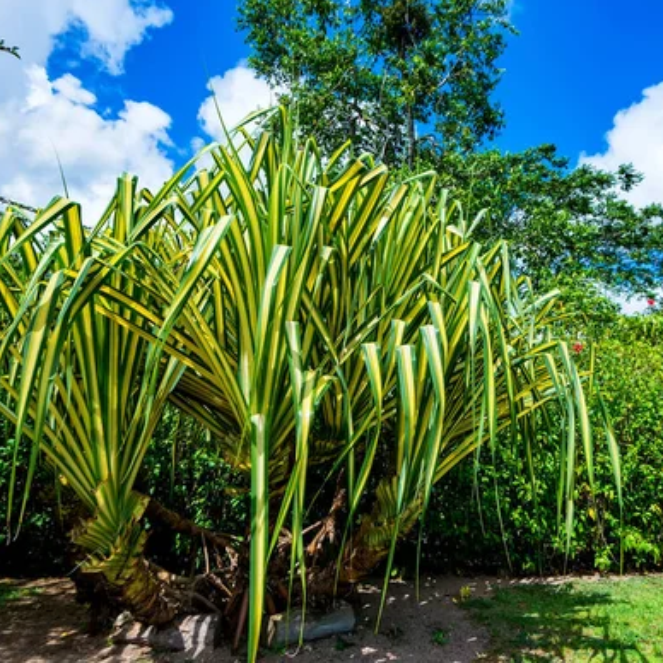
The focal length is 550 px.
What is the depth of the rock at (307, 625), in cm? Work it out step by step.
Edges: (267, 632), (355, 616)
Real size ~ 38.6 cm
Size in pixels = sqrt((355 - 267)**2 + (632 - 616)**2) = 89 px
Distance = focal length * real size / size in pixels = 550 * 38.6 / 89 = 238.5 cm
